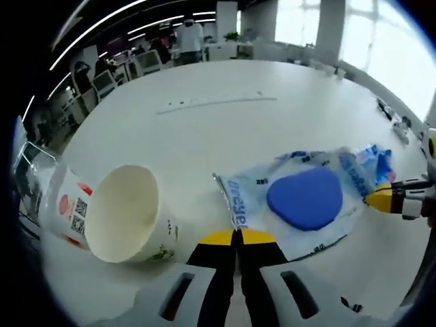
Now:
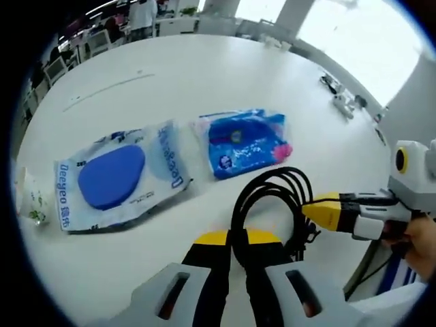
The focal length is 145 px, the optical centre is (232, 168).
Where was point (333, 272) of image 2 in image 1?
out of view
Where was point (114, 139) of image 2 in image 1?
[294, 158]
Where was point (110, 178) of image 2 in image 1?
[320, 198]
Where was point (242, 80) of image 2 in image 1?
[347, 116]
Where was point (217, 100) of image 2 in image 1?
[347, 134]
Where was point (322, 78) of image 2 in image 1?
[379, 105]
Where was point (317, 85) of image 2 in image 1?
[379, 114]
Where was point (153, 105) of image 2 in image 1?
[308, 131]
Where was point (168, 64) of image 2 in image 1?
[282, 90]
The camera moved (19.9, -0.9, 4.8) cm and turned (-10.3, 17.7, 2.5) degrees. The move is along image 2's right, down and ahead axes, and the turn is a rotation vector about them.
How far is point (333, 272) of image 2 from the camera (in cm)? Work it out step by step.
In image 1: out of view, so can't triangulate
Depth ≈ 14.2 cm
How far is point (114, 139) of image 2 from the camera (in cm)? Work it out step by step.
In image 1: (294, 158)
Lens distortion: too large to triangulate
Depth ≈ 15.5 cm
